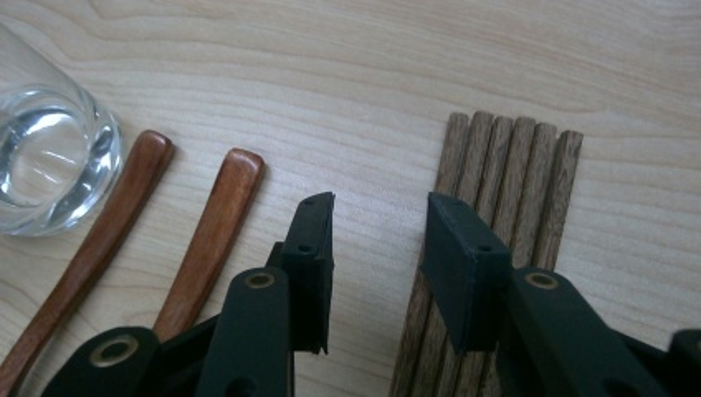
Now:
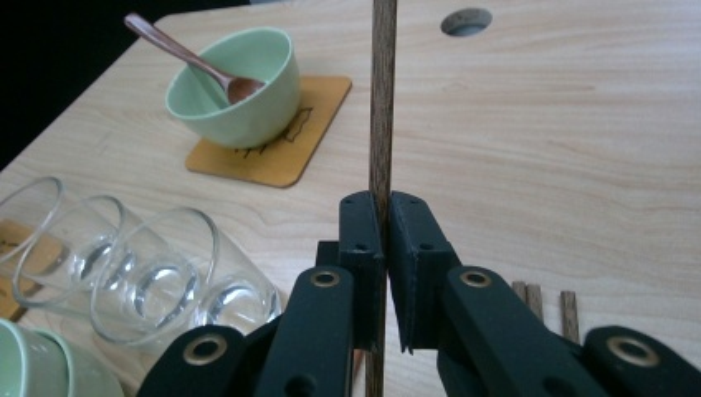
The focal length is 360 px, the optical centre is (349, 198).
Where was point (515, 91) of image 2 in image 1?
out of view
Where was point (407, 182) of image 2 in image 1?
out of view
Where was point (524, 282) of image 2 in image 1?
[492, 113]
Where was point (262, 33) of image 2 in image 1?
out of view
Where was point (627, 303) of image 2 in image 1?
[627, 147]
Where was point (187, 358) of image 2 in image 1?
on the gripper
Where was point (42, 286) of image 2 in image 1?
out of view
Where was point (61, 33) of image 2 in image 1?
out of view
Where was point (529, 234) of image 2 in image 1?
[509, 47]
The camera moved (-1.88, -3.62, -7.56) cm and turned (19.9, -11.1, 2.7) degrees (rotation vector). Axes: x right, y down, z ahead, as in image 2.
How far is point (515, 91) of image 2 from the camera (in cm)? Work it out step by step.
In image 1: out of view, so can't triangulate
Depth by eye: about 28.8 cm
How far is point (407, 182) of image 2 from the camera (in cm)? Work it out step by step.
In image 1: out of view, so can't triangulate
Depth by eye: about 26.8 cm
